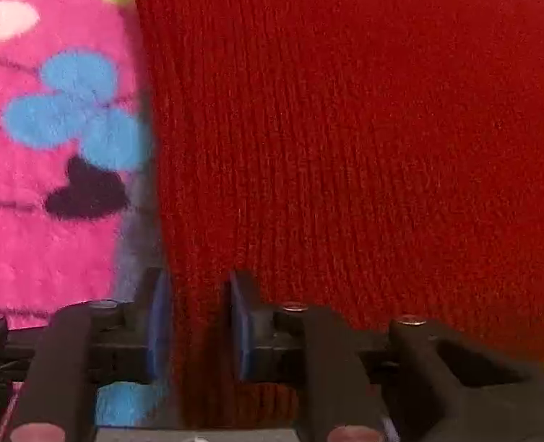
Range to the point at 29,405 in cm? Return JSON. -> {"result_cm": 6.5}
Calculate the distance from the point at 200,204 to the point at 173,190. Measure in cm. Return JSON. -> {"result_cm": 1.2}
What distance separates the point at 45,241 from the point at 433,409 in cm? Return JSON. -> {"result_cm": 16.0}
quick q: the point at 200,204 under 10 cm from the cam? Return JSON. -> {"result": false}
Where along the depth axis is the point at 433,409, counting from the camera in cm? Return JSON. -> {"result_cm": 7.6}
